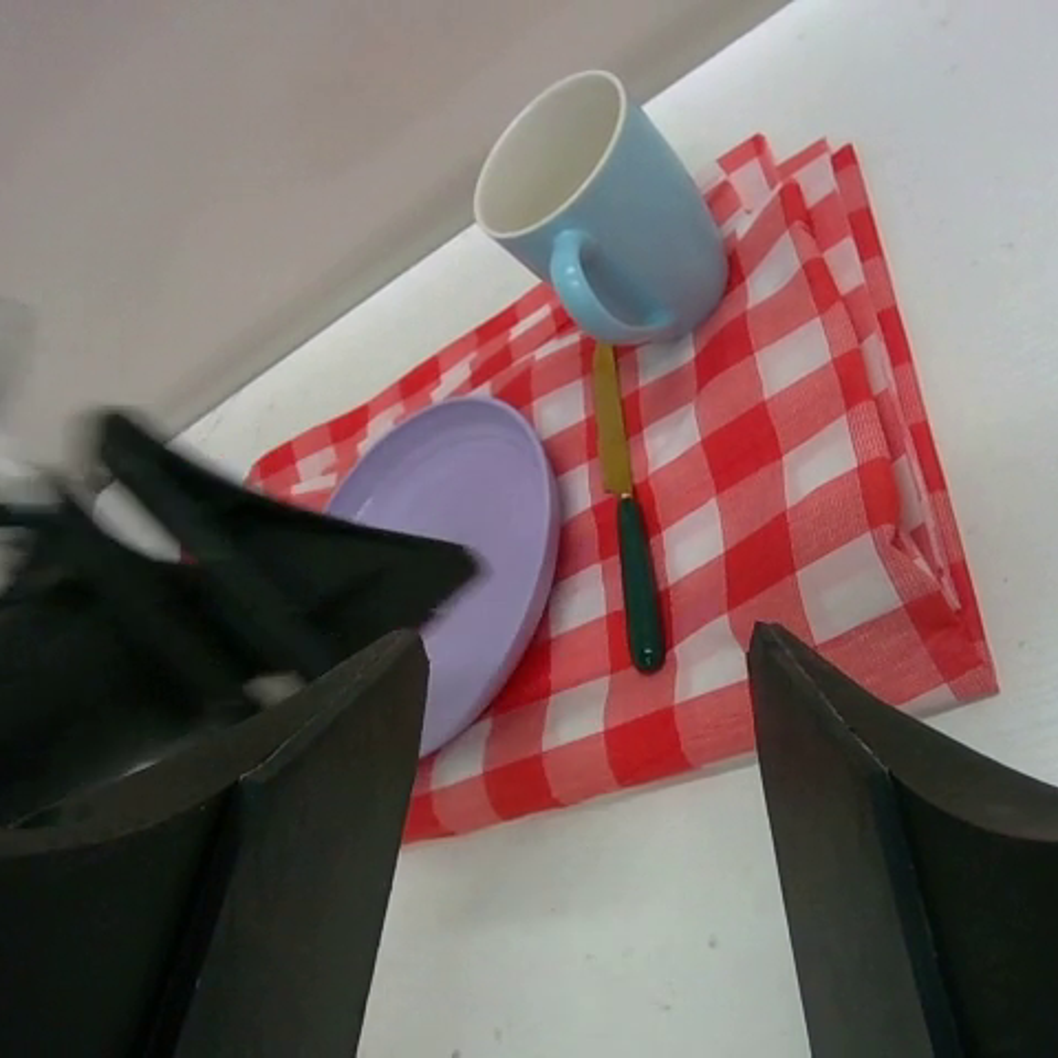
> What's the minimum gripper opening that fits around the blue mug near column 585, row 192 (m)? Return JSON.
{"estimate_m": 0.075}
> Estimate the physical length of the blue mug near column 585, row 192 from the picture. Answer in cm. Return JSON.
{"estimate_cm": 12.0}
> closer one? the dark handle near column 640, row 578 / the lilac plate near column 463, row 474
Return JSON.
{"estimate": "dark handle"}
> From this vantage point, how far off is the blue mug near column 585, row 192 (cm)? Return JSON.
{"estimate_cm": 33.0}
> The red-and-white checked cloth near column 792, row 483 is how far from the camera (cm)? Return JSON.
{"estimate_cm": 32.5}
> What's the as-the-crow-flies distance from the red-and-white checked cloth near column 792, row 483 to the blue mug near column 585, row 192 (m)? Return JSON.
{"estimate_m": 0.135}
